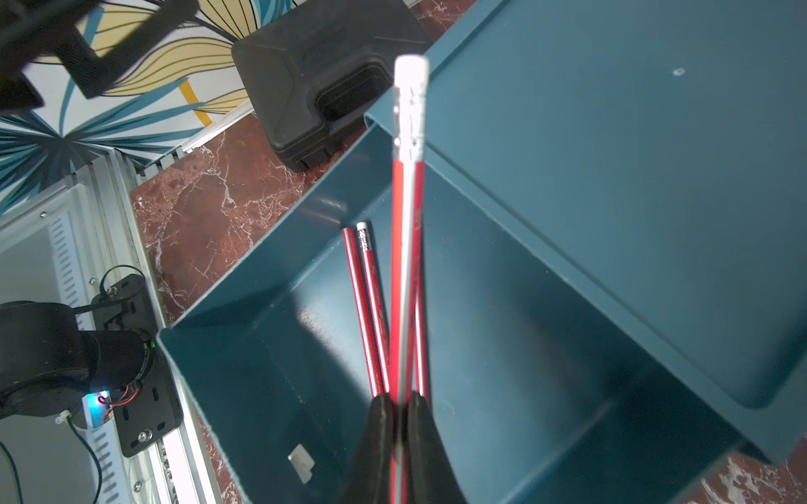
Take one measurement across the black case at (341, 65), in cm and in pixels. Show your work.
Physical size ~ 22.7 cm
Edge pixels: (256, 115), (418, 21)
Apparent size = sqrt((418 - 256)**2 + (115 - 21)**2) = 187 px
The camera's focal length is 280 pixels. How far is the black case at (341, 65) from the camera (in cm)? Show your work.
Distance = focal length * physical size / apparent size = 280 * 22.7 / 187 = 34.0 cm
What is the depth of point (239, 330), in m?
0.188
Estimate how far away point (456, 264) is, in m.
0.181
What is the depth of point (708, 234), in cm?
10.5
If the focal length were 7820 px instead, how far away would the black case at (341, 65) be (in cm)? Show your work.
Distance = focal length * physical size / apparent size = 7820 * 22.7 / 187 = 949.3 cm
